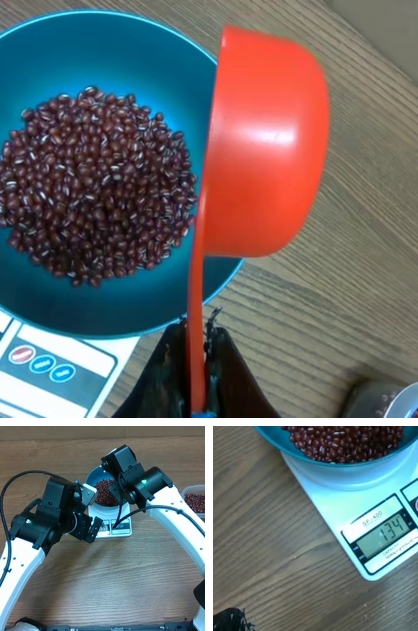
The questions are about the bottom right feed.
Is the point at column 242, row 518 farther from the camera than the point at column 314, row 477? True or false? -> true
How far off is the point at column 214, row 480 from whoever took this picture? -> The camera is 13.4 in from the point at column 214, row 480.
So is the point at column 324, row 595 further from the camera than 8 in, would you say? True or false? -> true
From where this photo was taken, how far away is the point at column 397, row 497? -> 11.1 in, roughly.
Need depth of the point at column 231, row 572 from the camera. -> It's roughly 12.7 in from the lens.
Estimate the distance from the camera to the point at column 388, row 464. -> The camera is 10.6 in from the point at column 388, row 464.
Estimate how far the point at column 231, row 572 lies from the point at column 324, row 595 in the physical scene. -> ~3.8 in
